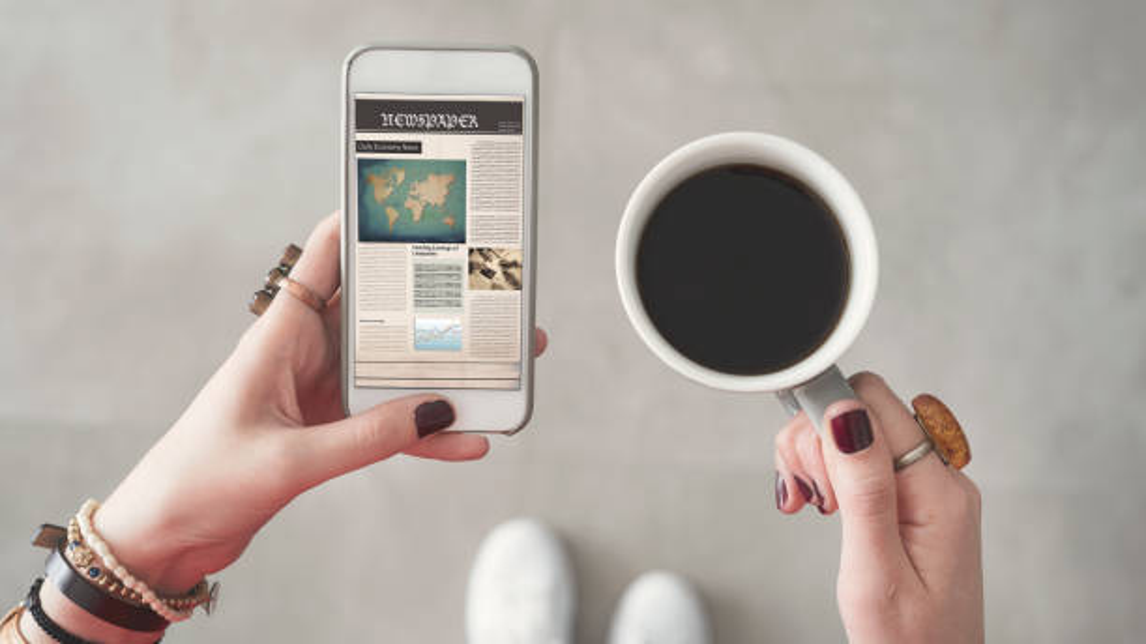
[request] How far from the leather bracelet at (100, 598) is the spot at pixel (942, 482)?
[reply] 12.3 inches
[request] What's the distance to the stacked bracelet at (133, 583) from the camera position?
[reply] 12.7 inches
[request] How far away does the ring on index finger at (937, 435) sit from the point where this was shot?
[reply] 12.6 inches
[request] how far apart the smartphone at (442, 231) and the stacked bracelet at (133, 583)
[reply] 6.8 inches
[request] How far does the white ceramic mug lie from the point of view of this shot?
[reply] 11.2 inches
